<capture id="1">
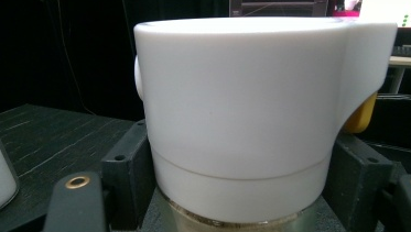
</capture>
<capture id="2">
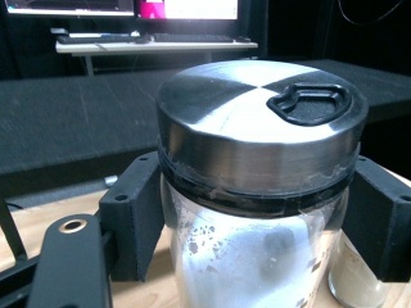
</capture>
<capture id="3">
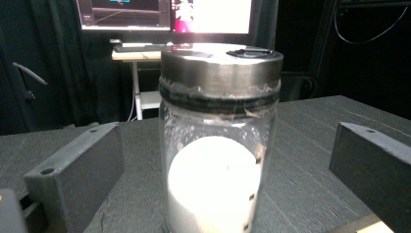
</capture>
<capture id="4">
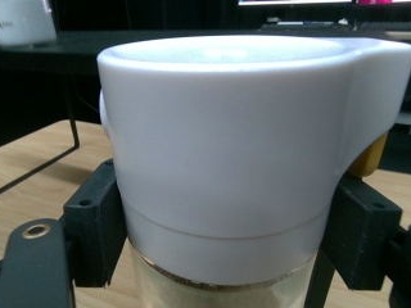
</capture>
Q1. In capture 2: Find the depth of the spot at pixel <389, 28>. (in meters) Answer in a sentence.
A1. The camera sees the spot at pixel <389, 28> at a depth of 1.11 m.

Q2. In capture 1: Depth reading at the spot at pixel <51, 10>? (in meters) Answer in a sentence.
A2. From where the picture was taken, the spot at pixel <51, 10> is about 1.14 m away.

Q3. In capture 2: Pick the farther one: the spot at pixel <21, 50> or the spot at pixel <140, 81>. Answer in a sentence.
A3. Between the spot at pixel <21, 50> and the spot at pixel <140, 81>, the more distant from the lens is the spot at pixel <21, 50>.

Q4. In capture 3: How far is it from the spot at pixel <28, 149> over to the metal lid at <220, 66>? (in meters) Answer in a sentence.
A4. Measured in 3D, the distance from the spot at pixel <28, 149> to the metal lid at <220, 66> is 0.25 m.

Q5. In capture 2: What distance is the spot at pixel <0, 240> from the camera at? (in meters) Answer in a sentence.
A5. The spot at pixel <0, 240> has a depth from the camera of 0.34 m.

